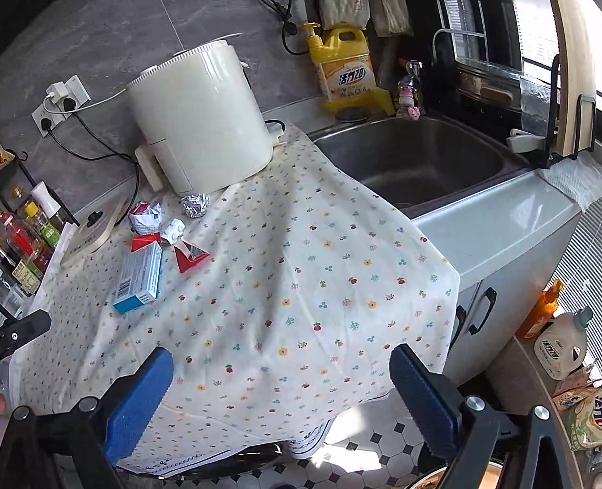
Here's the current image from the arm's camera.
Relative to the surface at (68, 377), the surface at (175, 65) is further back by 2.7 in.
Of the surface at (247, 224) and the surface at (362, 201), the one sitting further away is the surface at (247, 224).
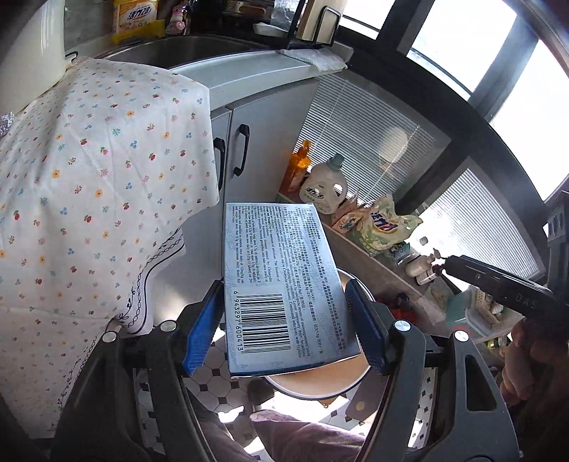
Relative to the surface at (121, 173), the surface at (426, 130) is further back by 14.4 in.
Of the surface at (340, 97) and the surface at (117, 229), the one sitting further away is the surface at (340, 97).
